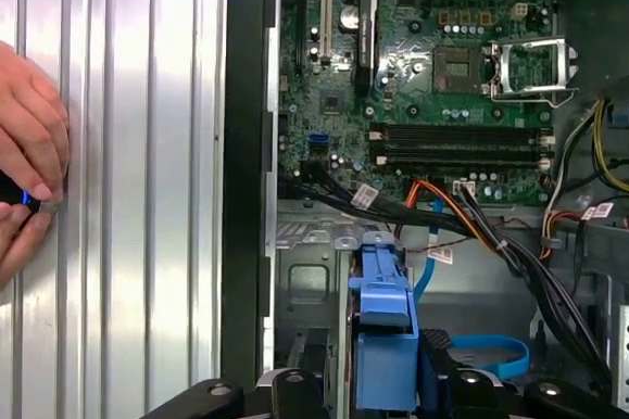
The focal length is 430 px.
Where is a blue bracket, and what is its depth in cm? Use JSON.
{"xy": [387, 340], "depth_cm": 14.2}
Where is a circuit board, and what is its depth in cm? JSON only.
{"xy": [402, 112], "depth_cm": 37.8}
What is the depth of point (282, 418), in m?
0.10
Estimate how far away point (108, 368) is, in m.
0.39
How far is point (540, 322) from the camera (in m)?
0.34
